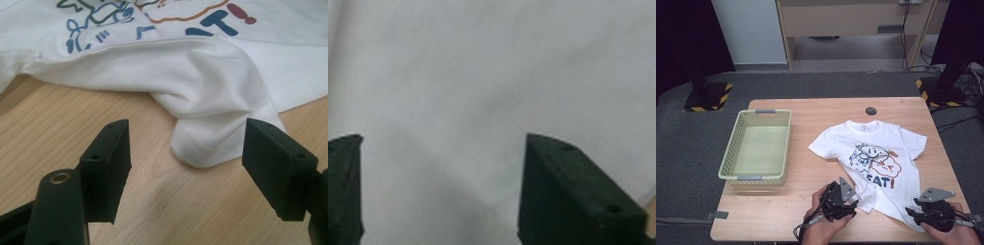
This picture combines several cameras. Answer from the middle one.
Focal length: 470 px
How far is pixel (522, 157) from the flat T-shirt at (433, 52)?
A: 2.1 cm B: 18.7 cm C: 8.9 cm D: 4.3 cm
D
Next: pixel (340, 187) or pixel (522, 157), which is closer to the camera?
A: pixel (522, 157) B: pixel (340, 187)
B
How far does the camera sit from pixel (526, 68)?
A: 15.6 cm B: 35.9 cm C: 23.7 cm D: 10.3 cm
A
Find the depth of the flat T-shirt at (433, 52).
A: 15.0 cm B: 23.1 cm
A
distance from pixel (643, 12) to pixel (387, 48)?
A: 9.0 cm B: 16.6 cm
A
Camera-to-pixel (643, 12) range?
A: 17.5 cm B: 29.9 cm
A
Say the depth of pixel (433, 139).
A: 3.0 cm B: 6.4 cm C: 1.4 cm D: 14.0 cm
D
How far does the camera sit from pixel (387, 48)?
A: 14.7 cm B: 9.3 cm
A
